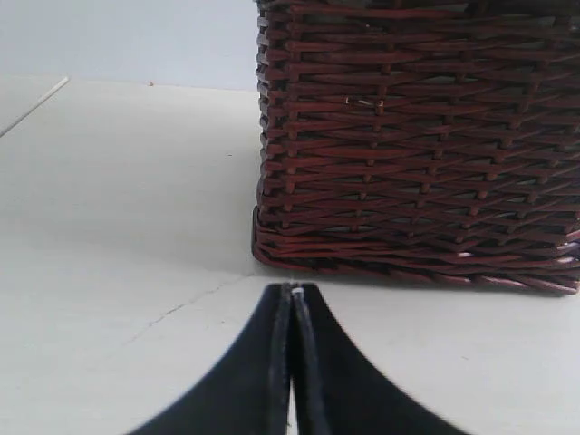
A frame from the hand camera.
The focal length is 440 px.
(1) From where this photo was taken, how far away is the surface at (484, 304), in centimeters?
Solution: Roughly 35 cm.
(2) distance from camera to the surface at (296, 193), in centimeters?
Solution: It's 31 cm away.
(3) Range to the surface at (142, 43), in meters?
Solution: About 0.64 m.
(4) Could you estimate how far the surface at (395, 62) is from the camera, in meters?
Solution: Depth: 0.25 m.
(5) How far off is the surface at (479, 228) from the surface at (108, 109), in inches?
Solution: approx 20 in
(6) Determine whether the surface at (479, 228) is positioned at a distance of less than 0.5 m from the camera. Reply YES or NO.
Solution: YES
